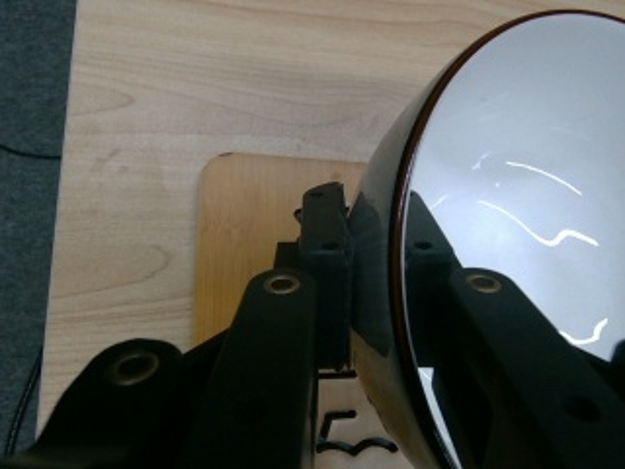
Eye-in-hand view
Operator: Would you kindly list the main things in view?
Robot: A bowl, a gripper, a wooden board, a table and a cable
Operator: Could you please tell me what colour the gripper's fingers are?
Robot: Black
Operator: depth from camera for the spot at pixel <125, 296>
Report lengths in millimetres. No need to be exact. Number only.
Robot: 160
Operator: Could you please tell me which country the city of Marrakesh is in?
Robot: Marrakesh is in Morocco.
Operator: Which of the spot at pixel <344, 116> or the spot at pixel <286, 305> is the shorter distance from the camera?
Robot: spot at pixel <286, 305>
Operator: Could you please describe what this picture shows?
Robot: A black gripper is holding the rim of a glossy bowl with a white inside, above a wooden board on a light wood-grain table.
